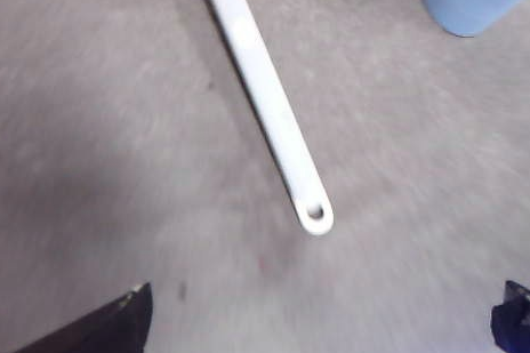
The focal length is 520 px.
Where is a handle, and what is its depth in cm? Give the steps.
Position in the image: (310, 198)
Opposite edges: (255, 108), (286, 96)
Apparent size = √((286 - 255)² + (108 - 96)²) = 33 px
Physical size ≈ 1.9 cm
Distance from the camera = focal length × physical size / apparent size = 520 × 1.9 / 33 = 29.9 cm
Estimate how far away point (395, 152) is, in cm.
33.1
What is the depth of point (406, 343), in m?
0.288
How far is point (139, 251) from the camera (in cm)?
25.9
